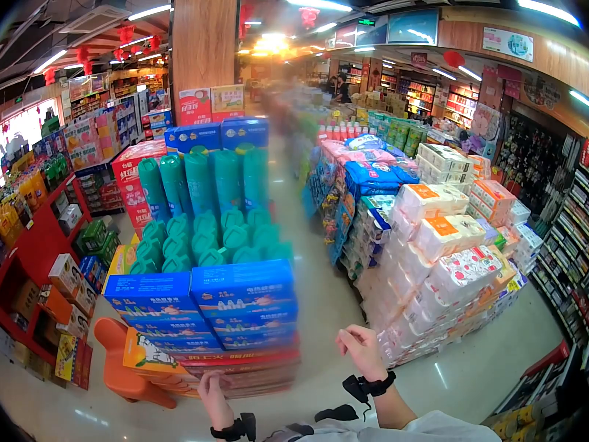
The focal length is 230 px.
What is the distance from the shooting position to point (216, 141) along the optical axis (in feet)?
1.776

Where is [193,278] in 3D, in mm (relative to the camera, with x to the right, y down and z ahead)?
(-174, 98, 353)

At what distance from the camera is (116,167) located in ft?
2.322

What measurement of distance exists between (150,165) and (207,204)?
20.1 cm

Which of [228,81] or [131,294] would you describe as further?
[228,81]

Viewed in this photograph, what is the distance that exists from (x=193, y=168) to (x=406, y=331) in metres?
1.195

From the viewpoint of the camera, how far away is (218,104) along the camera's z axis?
4.996 feet

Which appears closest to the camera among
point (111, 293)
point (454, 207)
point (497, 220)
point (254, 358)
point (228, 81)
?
point (111, 293)

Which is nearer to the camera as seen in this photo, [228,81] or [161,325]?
[161,325]

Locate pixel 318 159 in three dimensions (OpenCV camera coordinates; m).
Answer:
(0.243, -0.625, 2.222)

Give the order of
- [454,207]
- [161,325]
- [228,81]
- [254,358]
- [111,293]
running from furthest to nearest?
[228,81]
[454,207]
[254,358]
[161,325]
[111,293]

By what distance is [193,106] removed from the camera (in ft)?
4.856

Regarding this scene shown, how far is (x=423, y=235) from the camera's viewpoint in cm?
91.9

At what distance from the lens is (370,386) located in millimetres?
328

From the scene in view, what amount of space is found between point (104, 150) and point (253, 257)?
3018 millimetres

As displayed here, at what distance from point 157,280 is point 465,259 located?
1.147 metres

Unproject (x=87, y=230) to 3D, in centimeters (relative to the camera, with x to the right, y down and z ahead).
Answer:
(-201.8, 9.1, 151.0)

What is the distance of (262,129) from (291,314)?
448 millimetres

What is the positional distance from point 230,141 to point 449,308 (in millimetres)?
1092

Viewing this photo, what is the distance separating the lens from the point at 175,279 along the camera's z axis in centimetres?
34.6

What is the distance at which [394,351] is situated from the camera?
3.352 ft

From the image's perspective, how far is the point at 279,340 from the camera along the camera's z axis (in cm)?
53.4

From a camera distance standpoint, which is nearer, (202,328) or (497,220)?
(202,328)
